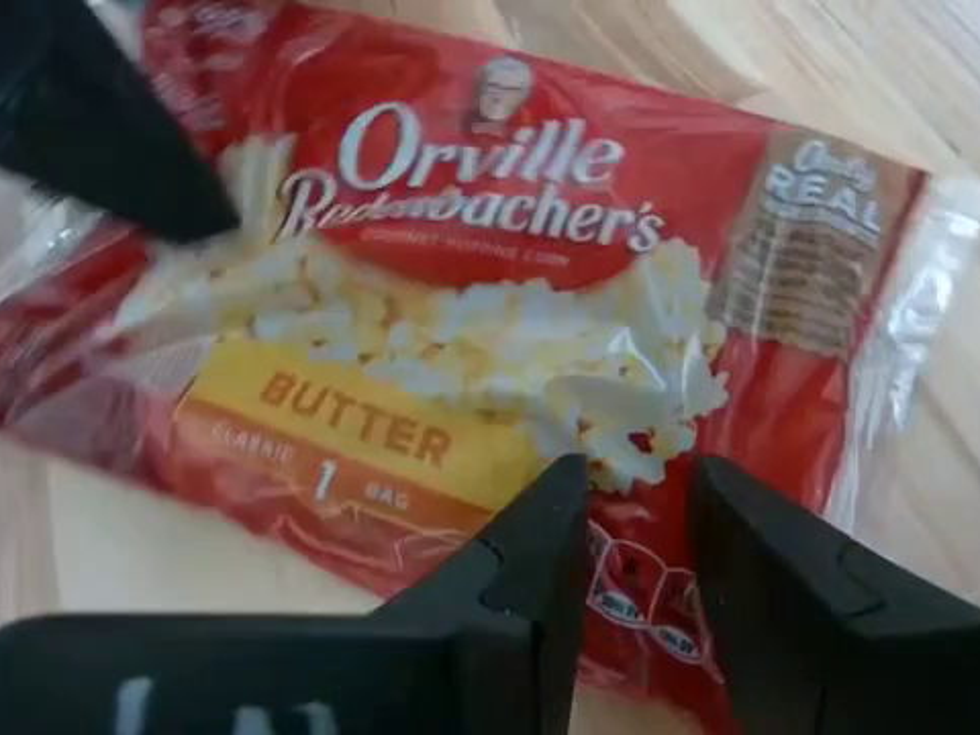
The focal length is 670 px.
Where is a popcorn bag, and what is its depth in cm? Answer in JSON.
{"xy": [558, 262], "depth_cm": 11.8}
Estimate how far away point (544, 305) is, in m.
0.117
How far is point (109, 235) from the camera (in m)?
0.129
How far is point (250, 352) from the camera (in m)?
0.119
